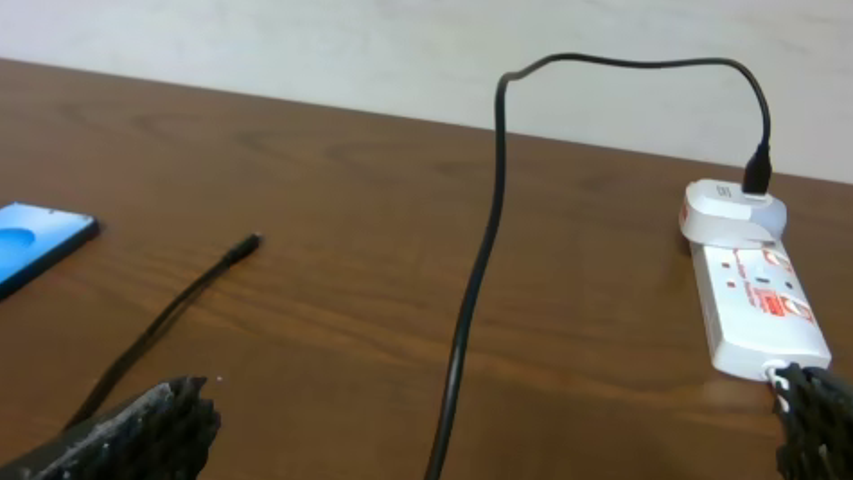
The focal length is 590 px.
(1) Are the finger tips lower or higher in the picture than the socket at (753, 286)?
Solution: Lower
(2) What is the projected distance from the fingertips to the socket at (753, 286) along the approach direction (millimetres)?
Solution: Roughly 251 mm
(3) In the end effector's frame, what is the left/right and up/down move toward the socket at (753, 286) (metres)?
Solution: Right by 0.172 m, down by 0.125 m
